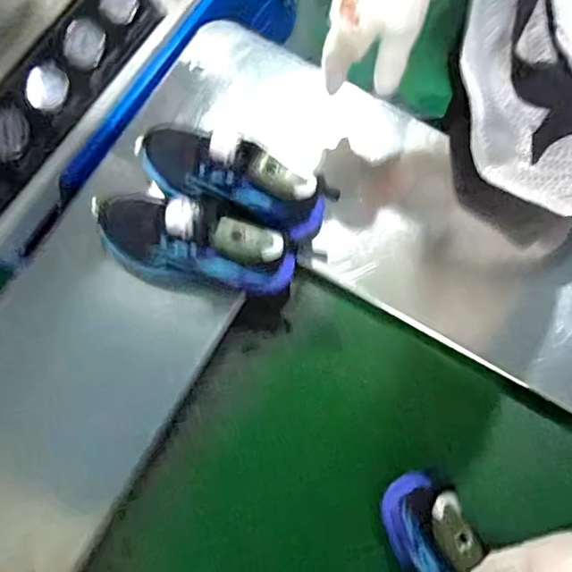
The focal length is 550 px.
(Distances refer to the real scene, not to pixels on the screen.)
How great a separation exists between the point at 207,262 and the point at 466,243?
397mm

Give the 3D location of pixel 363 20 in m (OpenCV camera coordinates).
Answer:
(0.067, -0.230, 0.478)

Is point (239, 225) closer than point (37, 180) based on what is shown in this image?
Yes

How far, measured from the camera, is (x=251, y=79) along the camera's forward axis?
75.3 cm

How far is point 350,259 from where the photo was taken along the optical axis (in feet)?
2.129

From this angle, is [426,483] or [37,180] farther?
[37,180]

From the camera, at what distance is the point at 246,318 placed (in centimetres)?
65.4

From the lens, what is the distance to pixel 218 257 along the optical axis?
591 mm

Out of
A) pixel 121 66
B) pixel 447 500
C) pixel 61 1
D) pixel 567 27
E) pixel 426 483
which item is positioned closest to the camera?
pixel 567 27

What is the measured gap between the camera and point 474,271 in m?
0.873

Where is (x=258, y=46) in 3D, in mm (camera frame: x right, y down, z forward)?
(-36, -320, 739)

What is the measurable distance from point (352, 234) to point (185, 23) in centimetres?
44.3

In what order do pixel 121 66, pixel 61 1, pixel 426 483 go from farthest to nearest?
pixel 121 66
pixel 61 1
pixel 426 483

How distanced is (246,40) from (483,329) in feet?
1.749

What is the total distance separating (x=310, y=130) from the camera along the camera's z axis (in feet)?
2.641

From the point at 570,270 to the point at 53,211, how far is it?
74.8cm

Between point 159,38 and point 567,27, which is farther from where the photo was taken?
point 159,38

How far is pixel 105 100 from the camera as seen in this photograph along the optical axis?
0.786 metres

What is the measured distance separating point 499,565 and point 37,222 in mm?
712

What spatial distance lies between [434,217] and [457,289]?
14.7 cm

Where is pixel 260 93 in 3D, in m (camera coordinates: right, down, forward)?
(-0.035, -0.267, 0.765)

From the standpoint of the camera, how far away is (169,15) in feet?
2.652

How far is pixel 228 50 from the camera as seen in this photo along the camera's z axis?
2.388 feet
